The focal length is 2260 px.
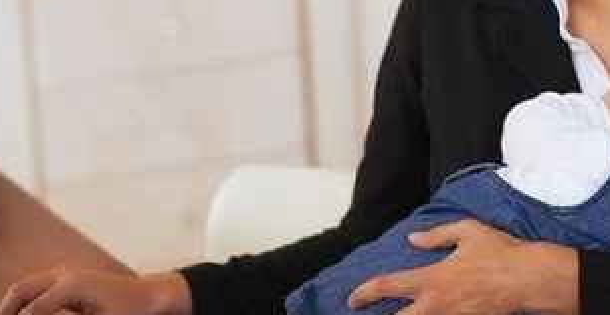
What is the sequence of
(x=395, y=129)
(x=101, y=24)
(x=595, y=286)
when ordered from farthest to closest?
(x=101, y=24) > (x=395, y=129) > (x=595, y=286)

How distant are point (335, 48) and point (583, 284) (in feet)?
7.28

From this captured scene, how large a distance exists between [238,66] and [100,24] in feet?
0.90

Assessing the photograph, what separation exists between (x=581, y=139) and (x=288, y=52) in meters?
2.18

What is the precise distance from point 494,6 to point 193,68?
6.24ft

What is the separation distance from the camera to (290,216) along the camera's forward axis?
8.68 ft

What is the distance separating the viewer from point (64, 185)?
13.4 feet

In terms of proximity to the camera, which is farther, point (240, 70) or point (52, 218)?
point (240, 70)

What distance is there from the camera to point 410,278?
78.1 inches

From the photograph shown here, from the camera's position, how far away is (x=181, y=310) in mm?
2149

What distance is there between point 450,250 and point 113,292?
0.33m

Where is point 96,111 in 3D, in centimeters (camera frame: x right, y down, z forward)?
(-37, -8, 407)

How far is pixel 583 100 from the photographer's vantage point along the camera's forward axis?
2103 mm

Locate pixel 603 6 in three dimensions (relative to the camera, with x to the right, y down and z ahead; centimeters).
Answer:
(29, -15, 222)

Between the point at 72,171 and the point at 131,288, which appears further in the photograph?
the point at 72,171

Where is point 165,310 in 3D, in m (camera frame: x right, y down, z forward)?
(-0.13, 0.14, 2.13)

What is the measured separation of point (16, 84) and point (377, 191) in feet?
5.82

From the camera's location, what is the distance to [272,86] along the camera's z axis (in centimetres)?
417

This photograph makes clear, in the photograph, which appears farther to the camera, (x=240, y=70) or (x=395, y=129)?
(x=240, y=70)

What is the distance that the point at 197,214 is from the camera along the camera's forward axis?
4.20 m

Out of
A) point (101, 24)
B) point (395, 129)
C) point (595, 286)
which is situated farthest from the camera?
point (101, 24)

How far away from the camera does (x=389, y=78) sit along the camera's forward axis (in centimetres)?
231

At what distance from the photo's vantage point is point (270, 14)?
4119 millimetres
